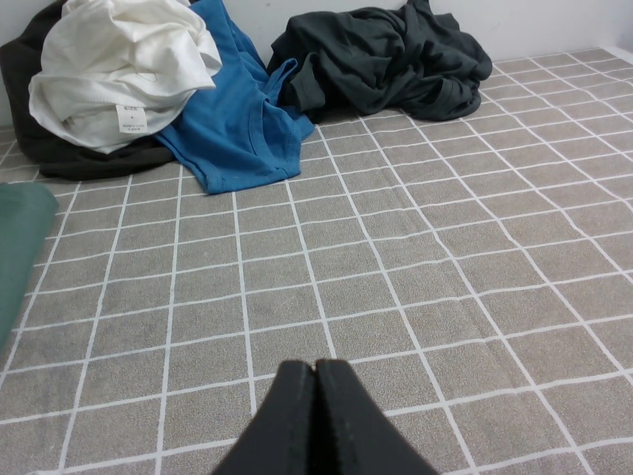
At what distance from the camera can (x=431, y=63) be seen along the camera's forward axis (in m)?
0.661

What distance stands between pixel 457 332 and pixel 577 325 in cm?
6.9

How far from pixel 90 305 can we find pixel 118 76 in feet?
0.851

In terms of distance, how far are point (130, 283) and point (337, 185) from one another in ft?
0.665

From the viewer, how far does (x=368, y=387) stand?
0.325m

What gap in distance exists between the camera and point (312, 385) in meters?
0.102

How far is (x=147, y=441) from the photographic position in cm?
30.2

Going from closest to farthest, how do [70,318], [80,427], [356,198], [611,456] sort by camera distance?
[611,456] → [80,427] → [70,318] → [356,198]

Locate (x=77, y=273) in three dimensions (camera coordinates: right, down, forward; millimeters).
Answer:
(-177, 27, 438)

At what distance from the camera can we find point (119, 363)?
1.158 feet

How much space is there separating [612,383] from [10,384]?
334 millimetres

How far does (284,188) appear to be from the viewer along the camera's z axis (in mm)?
536

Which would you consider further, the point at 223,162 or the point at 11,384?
the point at 223,162

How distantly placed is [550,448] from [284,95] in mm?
450

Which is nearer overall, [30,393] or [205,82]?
[30,393]

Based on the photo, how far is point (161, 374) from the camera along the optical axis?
1.125ft

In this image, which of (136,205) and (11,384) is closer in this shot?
(11,384)

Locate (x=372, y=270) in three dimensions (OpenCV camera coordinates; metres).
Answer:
(0.039, 0.023, 0.417)

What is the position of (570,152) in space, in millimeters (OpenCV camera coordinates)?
(228, -76, 550)

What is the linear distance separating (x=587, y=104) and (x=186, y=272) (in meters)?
0.467

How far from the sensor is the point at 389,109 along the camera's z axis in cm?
67.8

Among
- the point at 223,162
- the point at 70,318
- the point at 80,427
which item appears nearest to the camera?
the point at 80,427

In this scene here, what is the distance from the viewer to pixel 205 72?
588 mm
